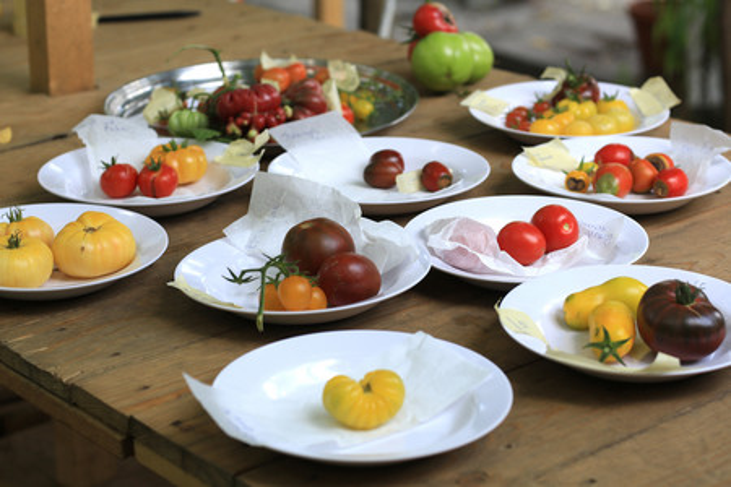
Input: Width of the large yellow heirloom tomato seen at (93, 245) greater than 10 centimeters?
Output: no
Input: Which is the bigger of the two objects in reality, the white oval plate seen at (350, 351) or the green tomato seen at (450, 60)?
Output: the white oval plate
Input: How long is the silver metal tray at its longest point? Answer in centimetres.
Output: 37 centimeters
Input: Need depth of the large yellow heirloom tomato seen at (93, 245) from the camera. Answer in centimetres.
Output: 145 centimeters
